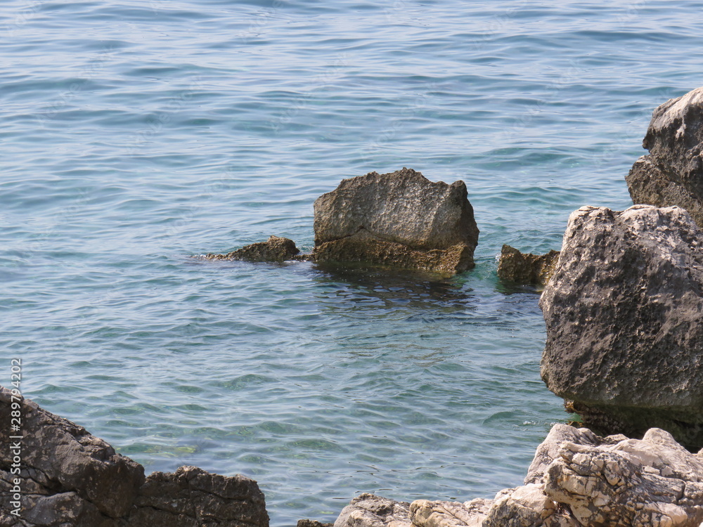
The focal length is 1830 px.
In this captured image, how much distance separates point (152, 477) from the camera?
1124 centimetres

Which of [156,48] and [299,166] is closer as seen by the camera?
[299,166]

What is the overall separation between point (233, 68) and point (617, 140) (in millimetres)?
16598

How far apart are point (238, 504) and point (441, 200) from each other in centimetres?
1450

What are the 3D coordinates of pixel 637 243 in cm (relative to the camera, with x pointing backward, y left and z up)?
(-1530, -239, 17)

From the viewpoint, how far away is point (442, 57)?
186ft

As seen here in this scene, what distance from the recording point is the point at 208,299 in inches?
977

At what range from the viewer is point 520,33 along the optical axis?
61.9 m

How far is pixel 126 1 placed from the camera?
70.8 metres

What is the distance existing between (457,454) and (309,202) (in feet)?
62.5

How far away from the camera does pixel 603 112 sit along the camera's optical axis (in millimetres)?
46594

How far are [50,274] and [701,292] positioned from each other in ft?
48.4

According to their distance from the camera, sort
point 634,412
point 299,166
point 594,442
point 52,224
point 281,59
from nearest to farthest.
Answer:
point 594,442 → point 634,412 → point 52,224 → point 299,166 → point 281,59

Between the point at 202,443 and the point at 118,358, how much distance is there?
15.6 feet

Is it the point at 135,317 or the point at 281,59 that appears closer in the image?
the point at 135,317

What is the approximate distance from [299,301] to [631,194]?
15.6 feet

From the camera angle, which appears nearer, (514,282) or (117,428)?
(117,428)

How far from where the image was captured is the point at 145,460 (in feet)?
51.1

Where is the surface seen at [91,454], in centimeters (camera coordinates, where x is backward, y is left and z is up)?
(-1088, 155, -113)

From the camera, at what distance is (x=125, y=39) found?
60.9 metres

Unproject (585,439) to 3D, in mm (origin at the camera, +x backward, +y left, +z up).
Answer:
(-11070, -1417, -1064)

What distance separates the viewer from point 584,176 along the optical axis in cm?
3716

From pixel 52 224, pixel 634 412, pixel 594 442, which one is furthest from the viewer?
pixel 52 224
